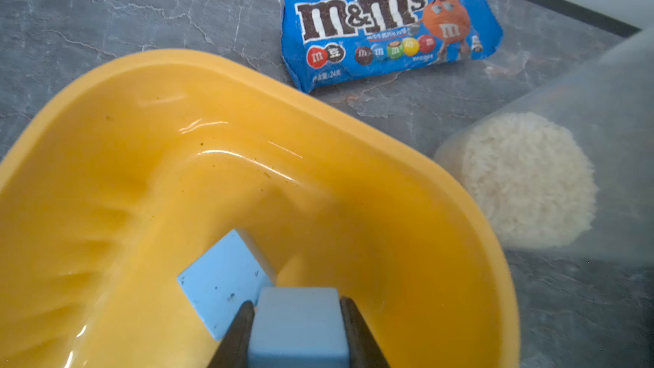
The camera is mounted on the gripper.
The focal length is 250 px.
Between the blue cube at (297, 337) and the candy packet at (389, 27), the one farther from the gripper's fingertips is the candy packet.
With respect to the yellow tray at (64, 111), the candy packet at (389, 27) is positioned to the right in the frame.
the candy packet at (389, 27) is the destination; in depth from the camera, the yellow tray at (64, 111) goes farther
